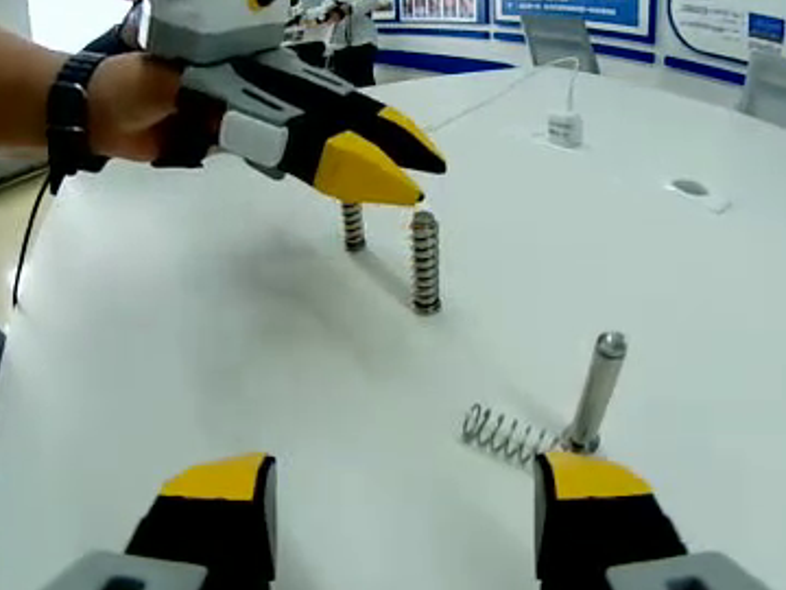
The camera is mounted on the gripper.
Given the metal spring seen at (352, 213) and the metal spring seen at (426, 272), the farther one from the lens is the metal spring seen at (352, 213).
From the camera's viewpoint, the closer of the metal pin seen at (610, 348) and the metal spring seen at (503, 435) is the metal pin.
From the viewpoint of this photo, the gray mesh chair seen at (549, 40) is 1.886 meters away.
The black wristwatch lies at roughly 0.202 meters from the camera.
